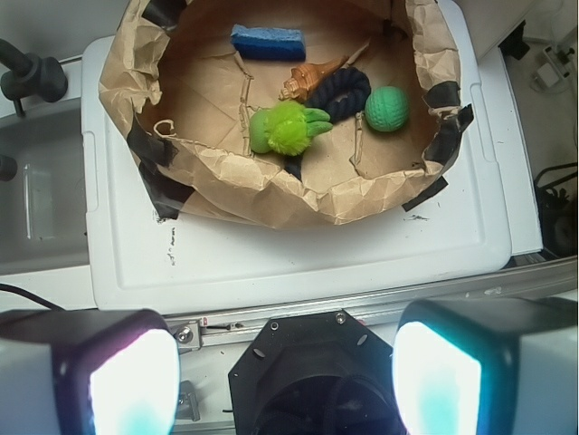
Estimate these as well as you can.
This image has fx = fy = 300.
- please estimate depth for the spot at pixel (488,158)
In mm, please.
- Roughly 308 millimetres
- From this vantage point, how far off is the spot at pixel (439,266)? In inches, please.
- Roughly 11.8 inches
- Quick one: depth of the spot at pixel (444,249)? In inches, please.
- Roughly 11.8 inches
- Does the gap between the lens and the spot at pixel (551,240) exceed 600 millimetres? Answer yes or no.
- No
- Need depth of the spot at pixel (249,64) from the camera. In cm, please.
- Roughly 30.9 centimetres
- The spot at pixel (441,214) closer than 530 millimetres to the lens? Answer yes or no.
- Yes
